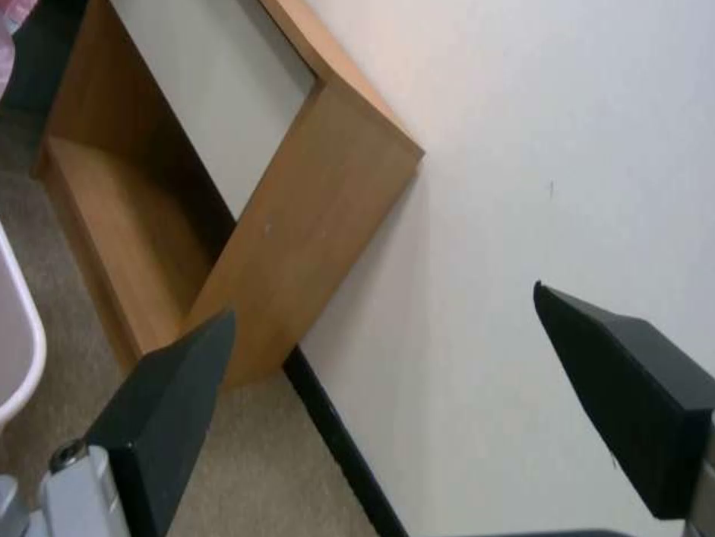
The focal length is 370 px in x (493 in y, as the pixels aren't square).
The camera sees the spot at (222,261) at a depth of 430 mm.
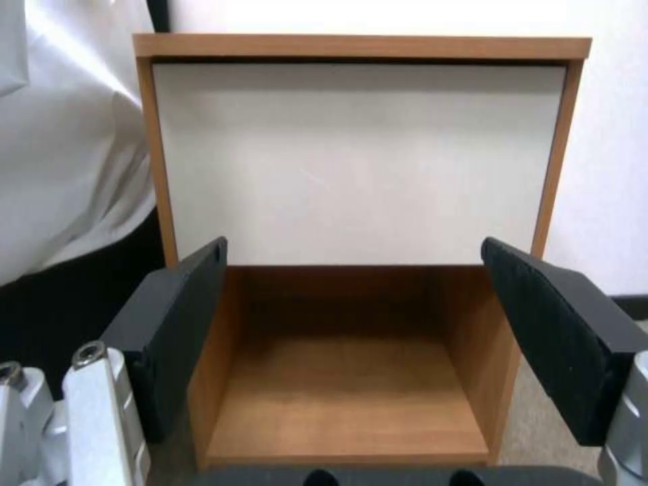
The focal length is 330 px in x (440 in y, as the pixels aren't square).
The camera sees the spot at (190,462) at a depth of 492 mm.
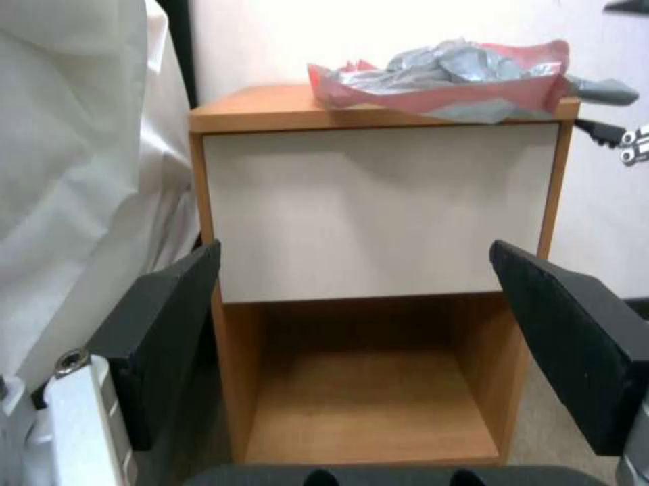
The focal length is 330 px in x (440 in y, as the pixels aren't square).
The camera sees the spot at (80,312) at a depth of 251 mm.
